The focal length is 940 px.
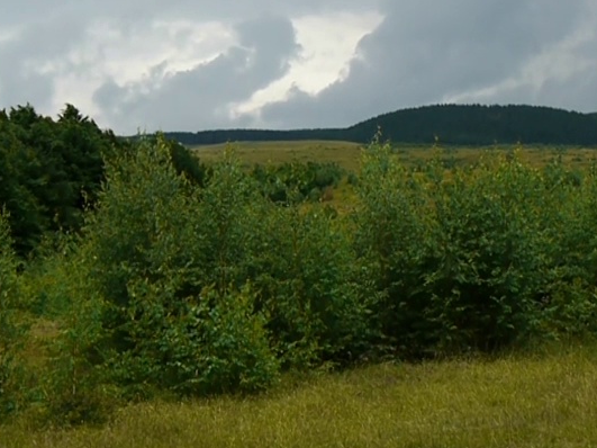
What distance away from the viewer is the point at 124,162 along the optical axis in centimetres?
2209

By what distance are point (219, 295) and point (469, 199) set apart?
661 cm

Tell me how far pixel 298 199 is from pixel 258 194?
5.31 ft

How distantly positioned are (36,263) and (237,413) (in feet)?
95.8

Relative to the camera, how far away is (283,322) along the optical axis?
21.0 metres

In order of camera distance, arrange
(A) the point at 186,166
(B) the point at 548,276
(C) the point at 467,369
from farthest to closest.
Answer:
(A) the point at 186,166 → (B) the point at 548,276 → (C) the point at 467,369

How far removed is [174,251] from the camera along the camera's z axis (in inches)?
796

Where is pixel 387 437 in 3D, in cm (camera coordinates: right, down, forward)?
(117, 282, 1273)

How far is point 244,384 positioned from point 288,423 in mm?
3841

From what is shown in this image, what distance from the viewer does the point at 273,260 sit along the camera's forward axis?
2156 cm

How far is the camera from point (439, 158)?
24.6 metres

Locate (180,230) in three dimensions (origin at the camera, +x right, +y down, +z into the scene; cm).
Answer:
(-262, 13, 2083)

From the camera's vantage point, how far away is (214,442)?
42.4 ft

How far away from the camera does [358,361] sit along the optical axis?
71.8ft

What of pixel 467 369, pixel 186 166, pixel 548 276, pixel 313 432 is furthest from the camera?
pixel 186 166

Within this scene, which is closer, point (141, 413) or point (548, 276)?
point (141, 413)

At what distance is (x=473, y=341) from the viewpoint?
22.7m

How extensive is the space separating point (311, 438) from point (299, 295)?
28.3ft

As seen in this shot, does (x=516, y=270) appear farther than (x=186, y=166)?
No

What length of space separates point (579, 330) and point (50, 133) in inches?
2439

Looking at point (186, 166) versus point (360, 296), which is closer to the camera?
point (360, 296)

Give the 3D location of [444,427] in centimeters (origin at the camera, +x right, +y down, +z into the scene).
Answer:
(200, 279, 1322)

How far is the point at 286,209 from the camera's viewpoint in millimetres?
22732
